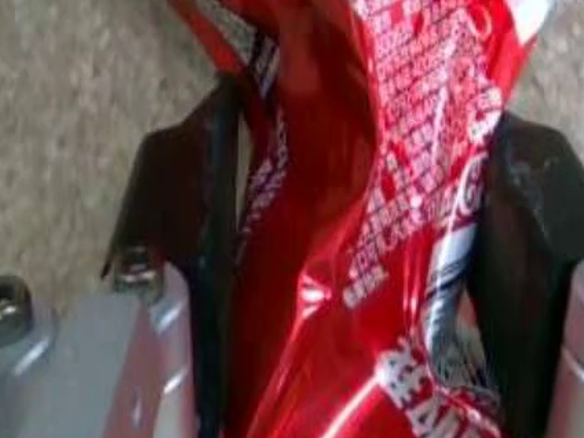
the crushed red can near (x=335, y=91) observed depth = 102 mm.
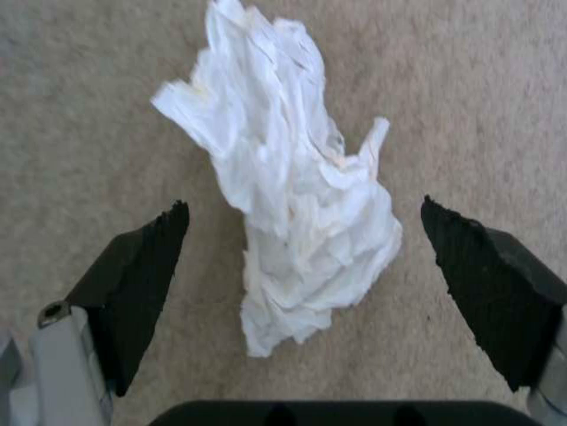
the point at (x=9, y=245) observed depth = 111 mm.
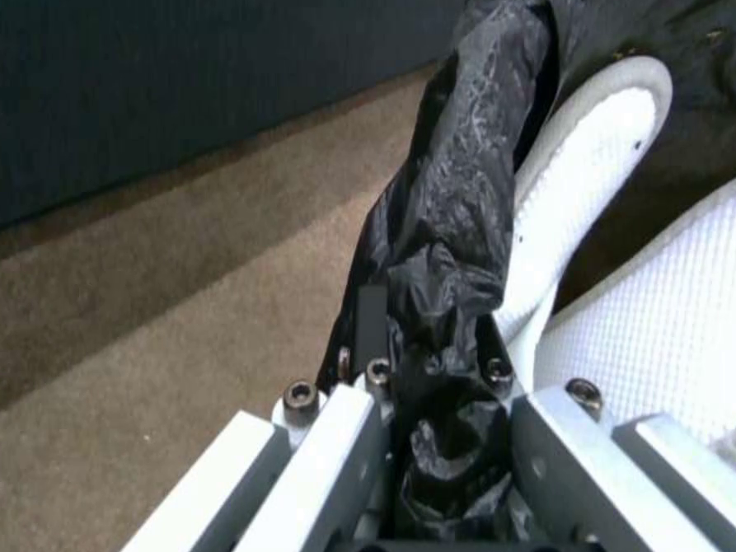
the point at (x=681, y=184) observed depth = 179 mm.
